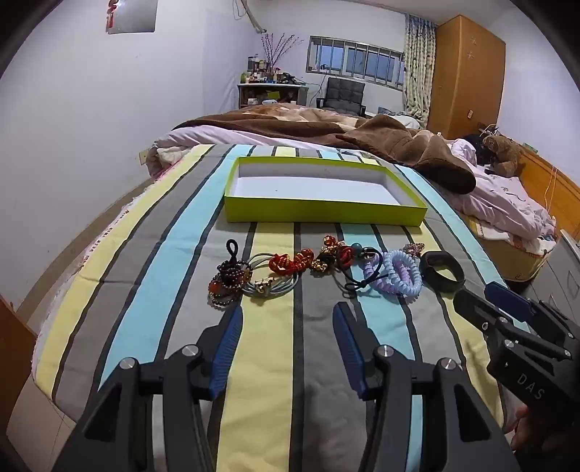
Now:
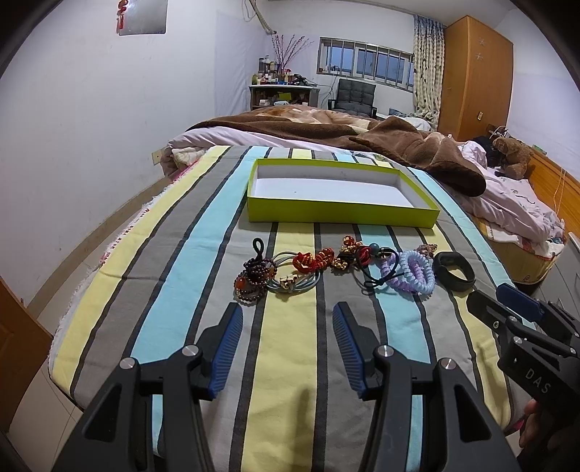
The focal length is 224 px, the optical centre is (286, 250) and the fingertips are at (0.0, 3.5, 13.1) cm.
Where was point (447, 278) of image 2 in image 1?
[435, 278]
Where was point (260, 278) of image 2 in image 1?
[234, 282]
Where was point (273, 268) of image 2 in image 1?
[249, 271]
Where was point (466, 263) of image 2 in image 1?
[455, 263]
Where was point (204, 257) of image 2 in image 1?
[180, 259]
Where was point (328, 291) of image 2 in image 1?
[306, 294]
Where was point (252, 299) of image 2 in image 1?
[225, 303]
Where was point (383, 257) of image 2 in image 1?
[366, 258]
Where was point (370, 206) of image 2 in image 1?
[355, 204]
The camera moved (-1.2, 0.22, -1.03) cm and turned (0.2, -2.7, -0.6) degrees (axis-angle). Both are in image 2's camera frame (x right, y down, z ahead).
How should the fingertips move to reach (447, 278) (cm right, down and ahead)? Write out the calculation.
Match in image 1: (435, 278)
Lens distortion: too large to triangulate
Depth by eye ≈ 20.2 cm
Right of the camera ≈ 18.1 cm
Down from the camera ≈ 3.1 cm
Offset = (right, down, depth) - fingertips = (18.1, 3.1, 20.2) - (0.0, 3.5, 13.1) = (18.1, -0.4, 7.1) cm
Would closing now pinch that exact spot? no
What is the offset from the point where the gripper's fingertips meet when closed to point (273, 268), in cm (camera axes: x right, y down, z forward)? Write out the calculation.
Match in image 1: (249, 271)
Lens distortion: too large to triangulate
Depth by eye ≈ 20.7 cm
Right of the camera = (x - centre x) × depth / focal length = (273 - 286) × 20.7 / 224 = -1.2 cm
Down from the camera = (y - centre y) × depth / focal length = (268 - 250) × 20.7 / 224 = 1.7 cm
Offset = (right, down, depth) - fingertips = (-1.2, 1.7, 20.7) - (0.0, 3.5, 13.1) = (-1.2, -1.8, 7.6) cm
Would closing now pinch that exact spot? no
